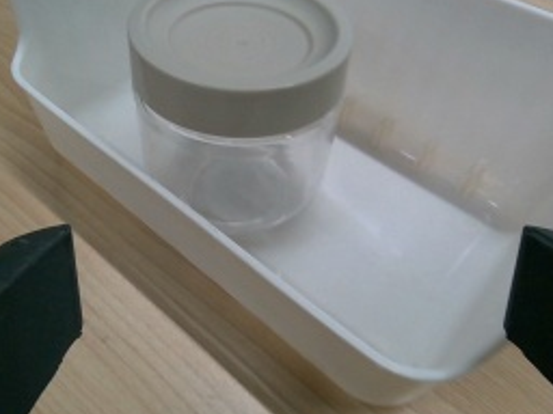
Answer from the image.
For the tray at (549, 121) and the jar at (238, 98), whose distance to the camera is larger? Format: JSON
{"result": "tray"}

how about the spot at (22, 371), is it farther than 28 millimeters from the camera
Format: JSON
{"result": true}

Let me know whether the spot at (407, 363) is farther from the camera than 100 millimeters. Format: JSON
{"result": true}

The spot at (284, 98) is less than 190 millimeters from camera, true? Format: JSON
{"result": true}

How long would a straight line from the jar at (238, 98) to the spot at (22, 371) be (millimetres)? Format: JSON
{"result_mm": 97}

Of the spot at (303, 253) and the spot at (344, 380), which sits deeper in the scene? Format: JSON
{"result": "spot at (303, 253)"}

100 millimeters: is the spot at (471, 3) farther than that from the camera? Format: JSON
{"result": true}

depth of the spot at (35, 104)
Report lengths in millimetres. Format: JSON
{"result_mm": 198}

